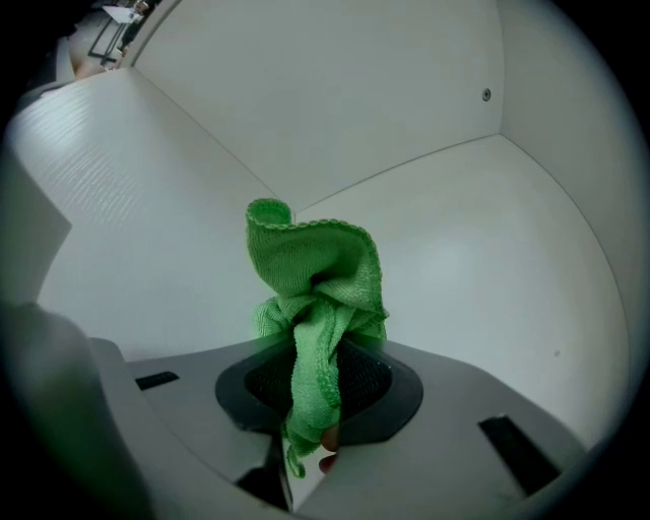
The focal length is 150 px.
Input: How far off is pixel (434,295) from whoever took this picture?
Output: About 9.4 centimeters from the camera.
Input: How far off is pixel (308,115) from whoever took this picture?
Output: Maybe 9.9 centimeters.
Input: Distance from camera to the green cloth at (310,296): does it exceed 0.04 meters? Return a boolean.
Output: true
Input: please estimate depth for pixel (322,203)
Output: Looks like 18.1 centimeters.
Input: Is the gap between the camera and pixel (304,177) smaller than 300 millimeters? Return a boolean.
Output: true
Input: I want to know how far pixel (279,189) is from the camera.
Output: Roughly 15.8 centimeters from the viewpoint.
